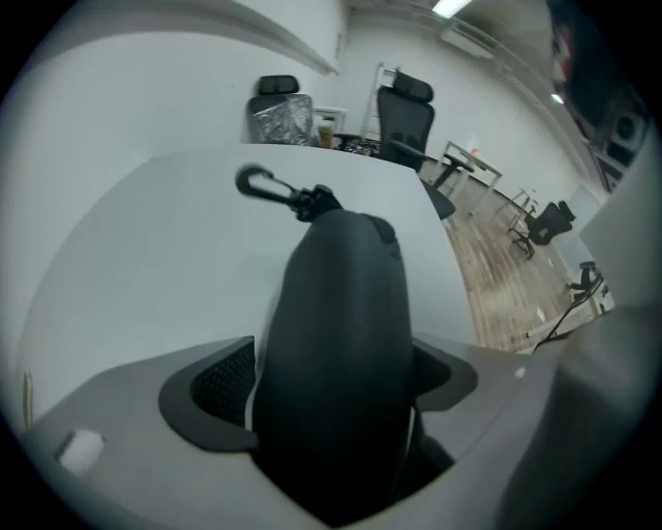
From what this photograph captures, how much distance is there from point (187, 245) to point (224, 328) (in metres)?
0.113

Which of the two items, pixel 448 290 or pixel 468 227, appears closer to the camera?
pixel 448 290

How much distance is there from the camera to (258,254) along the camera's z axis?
14.7cm

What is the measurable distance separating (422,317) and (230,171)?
0.354m

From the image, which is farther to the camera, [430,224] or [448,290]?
[430,224]

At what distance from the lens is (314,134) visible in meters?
1.019

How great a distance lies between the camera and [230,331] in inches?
4.28

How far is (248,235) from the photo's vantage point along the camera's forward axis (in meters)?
0.158

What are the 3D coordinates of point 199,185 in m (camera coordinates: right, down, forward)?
(-0.221, -0.133, 0.206)

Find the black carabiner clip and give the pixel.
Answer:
(253,185)

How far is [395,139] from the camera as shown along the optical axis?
75.0 centimetres

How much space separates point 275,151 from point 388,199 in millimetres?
256

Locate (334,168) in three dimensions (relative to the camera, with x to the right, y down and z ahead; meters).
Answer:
(0.011, -0.168, 0.251)

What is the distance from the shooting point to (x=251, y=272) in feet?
0.447

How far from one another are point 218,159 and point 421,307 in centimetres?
43.4

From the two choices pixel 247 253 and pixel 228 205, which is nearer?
pixel 247 253

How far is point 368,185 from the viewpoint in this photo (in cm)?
22.7

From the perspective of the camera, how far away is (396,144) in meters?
0.554

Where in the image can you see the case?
[336, 291]
